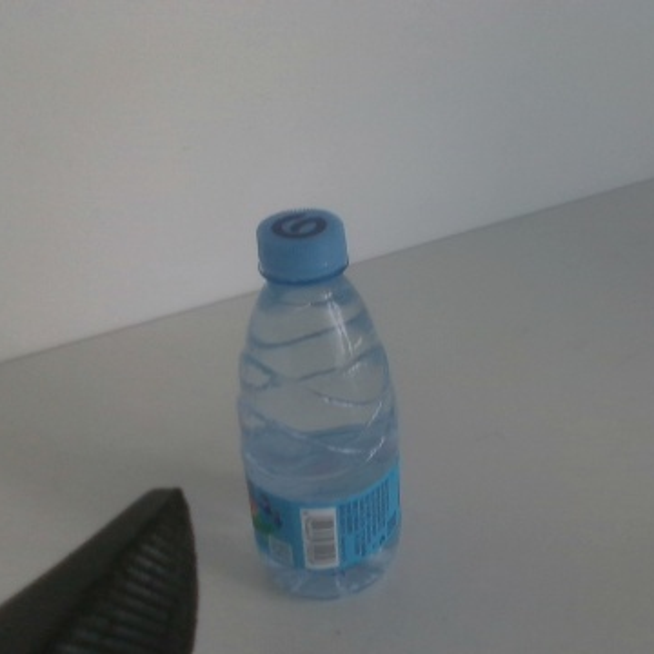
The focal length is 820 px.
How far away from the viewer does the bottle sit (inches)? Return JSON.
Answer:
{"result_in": 12.6}
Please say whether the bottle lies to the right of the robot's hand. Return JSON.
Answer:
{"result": false}
